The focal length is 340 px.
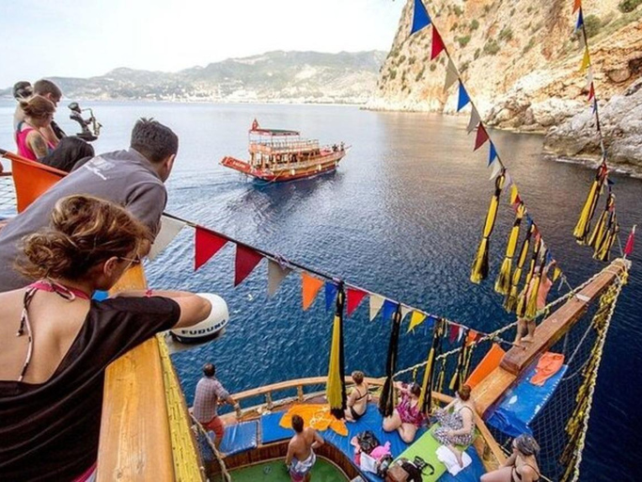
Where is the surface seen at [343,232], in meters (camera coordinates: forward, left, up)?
(26.76, -1.76, 0.62)

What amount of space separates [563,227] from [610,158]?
22491 mm

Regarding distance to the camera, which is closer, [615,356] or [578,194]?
[615,356]

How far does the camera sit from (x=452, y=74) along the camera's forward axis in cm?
541

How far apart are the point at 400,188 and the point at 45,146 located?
3608 cm

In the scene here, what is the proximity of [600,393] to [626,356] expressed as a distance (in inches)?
114

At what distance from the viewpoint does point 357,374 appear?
7.87 meters

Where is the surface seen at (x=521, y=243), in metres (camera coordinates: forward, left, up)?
(23.31, -13.58, -0.16)

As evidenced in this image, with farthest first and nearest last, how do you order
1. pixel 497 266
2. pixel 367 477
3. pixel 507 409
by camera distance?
pixel 497 266
pixel 507 409
pixel 367 477

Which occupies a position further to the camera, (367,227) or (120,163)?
(367,227)

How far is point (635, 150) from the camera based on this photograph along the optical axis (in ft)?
121

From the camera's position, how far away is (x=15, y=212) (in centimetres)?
663

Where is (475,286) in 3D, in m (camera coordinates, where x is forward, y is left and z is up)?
(18.67, -8.38, -2.47)

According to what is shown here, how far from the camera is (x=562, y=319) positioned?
999 cm

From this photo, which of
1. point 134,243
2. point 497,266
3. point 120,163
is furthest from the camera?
point 497,266

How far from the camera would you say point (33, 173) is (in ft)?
11.2

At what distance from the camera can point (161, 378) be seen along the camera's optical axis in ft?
4.93

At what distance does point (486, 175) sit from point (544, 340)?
121 ft

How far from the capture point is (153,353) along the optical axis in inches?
62.3

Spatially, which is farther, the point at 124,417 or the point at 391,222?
the point at 391,222

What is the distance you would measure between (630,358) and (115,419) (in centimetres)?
1871

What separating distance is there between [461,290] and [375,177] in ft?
89.5

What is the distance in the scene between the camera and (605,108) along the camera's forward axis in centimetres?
4088
